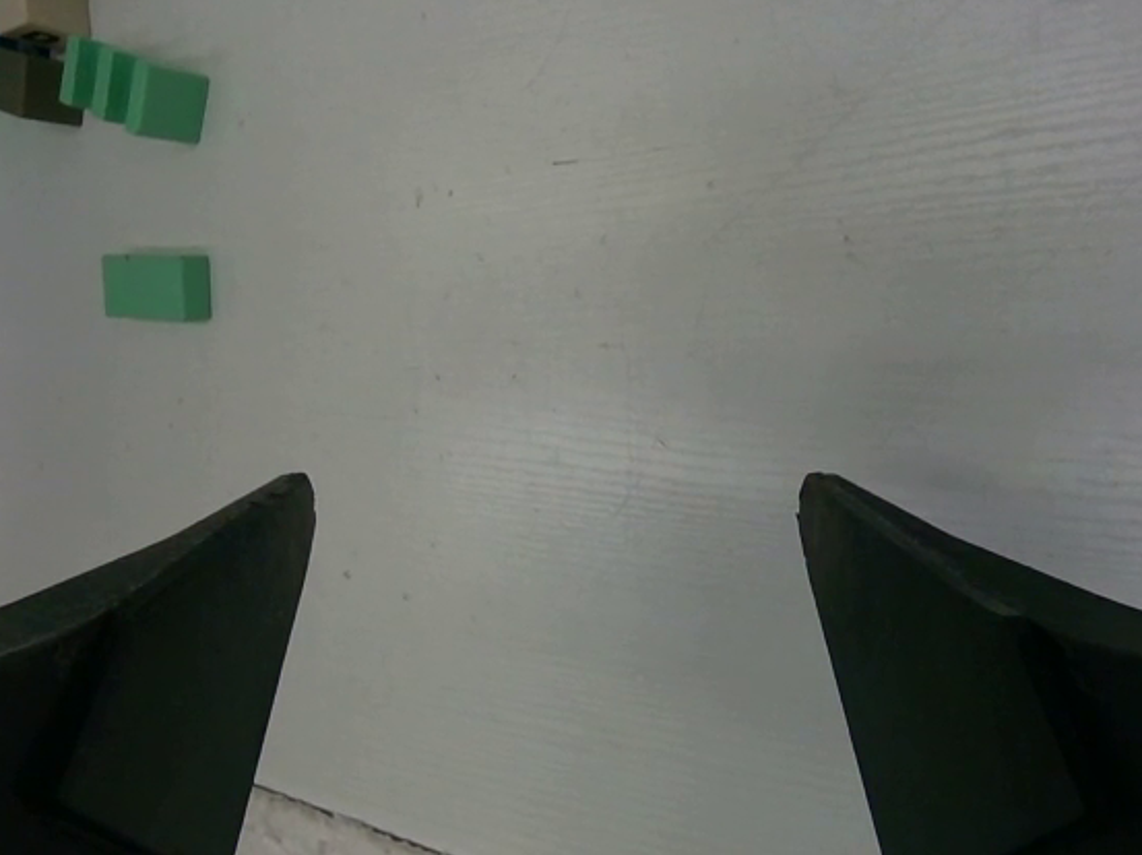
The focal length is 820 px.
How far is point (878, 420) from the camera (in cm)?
23.2
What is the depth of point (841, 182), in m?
0.230
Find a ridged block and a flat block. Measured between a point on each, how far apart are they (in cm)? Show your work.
Ridged block: at (135, 91), depth: about 33.1 cm
Flat block: at (157, 286), depth: about 36.0 cm
Offset in the image plane: about 7.7 cm
Depth offset = 36.0 - 33.1 = 2.9 cm
Total distance = sqrt(offset in the image plane^2 + depth offset^2) = sqrt(7.7^2 + 2.9^2) = 8.2 cm
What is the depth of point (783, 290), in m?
0.241
